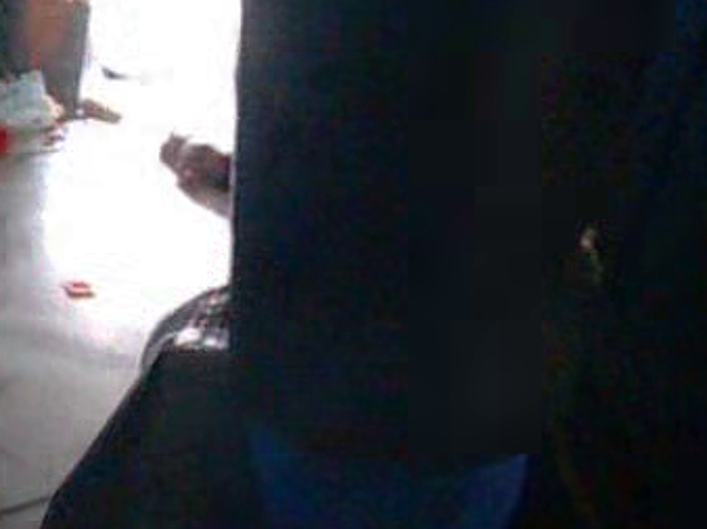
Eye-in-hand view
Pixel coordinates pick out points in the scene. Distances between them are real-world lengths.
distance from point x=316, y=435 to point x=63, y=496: 2.3 cm
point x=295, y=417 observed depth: 6.0 cm
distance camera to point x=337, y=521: 6.1 cm
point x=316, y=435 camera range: 6.0 cm
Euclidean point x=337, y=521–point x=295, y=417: 0.8 cm
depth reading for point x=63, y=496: 6.7 cm
